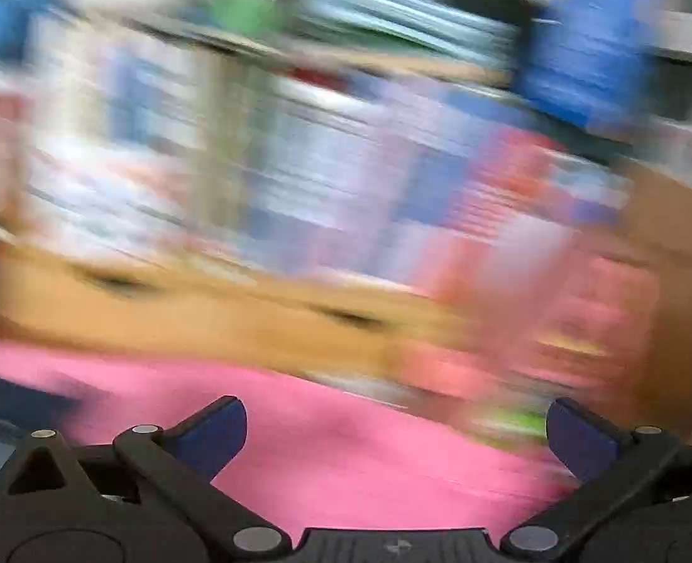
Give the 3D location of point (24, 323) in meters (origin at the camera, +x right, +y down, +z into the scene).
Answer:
(-0.318, 0.039, 0.384)

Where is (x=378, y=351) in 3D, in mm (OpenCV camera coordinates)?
(32, 71, 478)

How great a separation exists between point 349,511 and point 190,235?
272 mm

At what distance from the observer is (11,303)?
37.6cm

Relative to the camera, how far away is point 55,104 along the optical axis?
0.363 meters

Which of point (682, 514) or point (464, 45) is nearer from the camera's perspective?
point (682, 514)

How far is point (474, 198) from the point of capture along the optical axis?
1.610 feet

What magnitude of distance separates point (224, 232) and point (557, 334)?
1.069 ft

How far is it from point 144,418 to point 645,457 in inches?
13.89

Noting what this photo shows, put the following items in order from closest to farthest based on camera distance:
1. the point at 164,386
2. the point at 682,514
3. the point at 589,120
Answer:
the point at 682,514
the point at 164,386
the point at 589,120

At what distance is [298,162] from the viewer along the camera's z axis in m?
0.439

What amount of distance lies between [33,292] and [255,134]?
266 mm

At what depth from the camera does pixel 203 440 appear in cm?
10.6

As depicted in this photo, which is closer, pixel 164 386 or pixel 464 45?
pixel 164 386

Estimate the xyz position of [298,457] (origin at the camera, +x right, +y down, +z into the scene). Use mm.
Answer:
(-39, 136, 348)

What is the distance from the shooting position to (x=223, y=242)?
1.504 ft

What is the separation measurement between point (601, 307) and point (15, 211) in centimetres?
53.3

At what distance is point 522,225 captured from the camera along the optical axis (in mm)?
487

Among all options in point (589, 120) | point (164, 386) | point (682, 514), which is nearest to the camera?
point (682, 514)

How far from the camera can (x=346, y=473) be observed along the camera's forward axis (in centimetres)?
34.3

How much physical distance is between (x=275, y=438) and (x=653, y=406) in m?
0.373

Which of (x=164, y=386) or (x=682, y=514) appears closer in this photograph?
(x=682, y=514)

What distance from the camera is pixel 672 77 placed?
0.499 m
